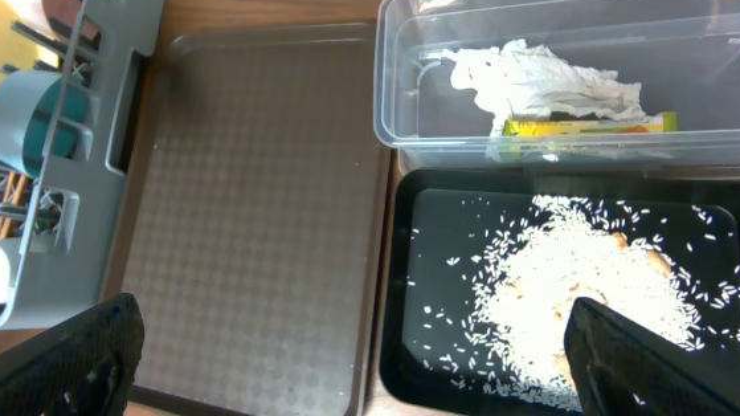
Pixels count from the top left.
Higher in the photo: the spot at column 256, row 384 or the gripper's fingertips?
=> The gripper's fingertips.
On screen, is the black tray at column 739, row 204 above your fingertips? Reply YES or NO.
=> YES.
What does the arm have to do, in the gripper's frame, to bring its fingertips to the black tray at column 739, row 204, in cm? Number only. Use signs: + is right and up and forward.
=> (29.6, -8.3, 21.6)
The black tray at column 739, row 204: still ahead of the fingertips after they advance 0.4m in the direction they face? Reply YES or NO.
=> NO.
